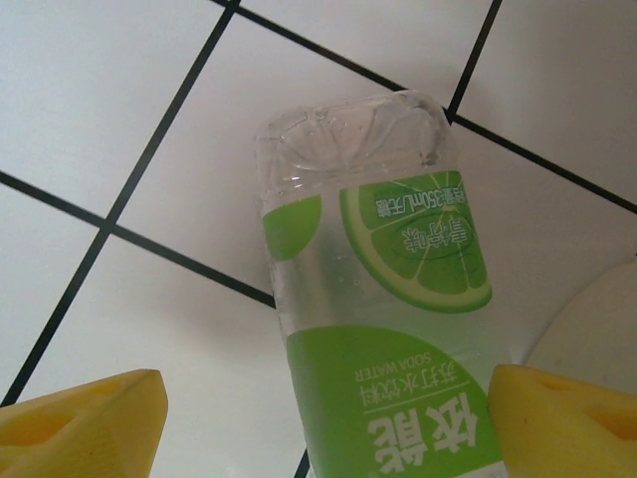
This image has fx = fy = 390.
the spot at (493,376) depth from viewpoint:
9.1 cm
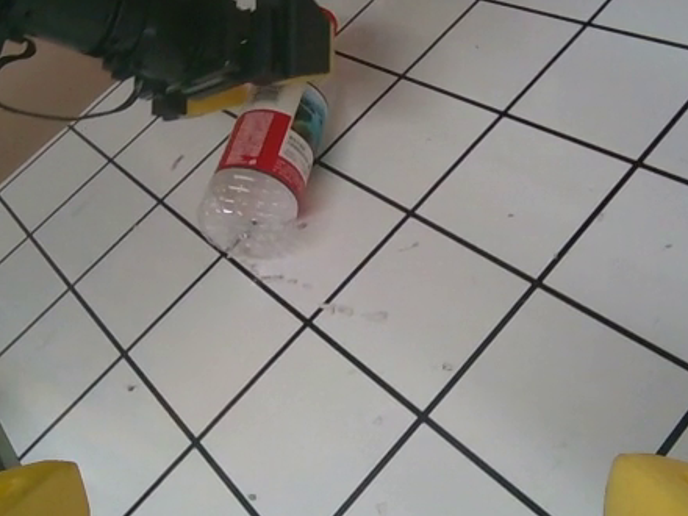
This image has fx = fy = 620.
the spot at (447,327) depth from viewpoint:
35.7 cm
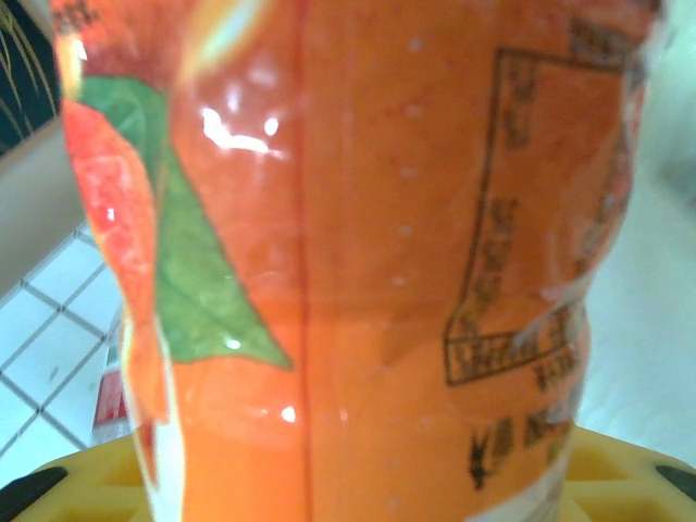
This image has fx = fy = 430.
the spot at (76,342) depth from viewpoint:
53.1 cm
